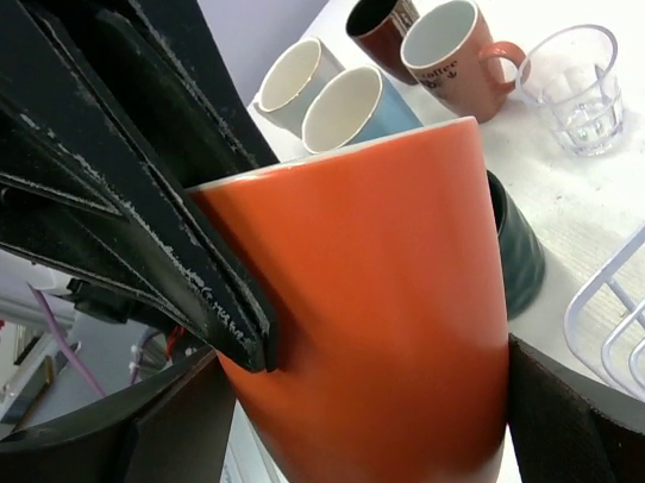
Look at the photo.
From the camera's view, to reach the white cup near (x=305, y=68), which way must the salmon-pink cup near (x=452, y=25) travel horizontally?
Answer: left
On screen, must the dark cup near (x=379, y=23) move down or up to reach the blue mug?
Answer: down
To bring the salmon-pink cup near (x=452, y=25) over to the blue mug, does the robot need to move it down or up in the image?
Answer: down
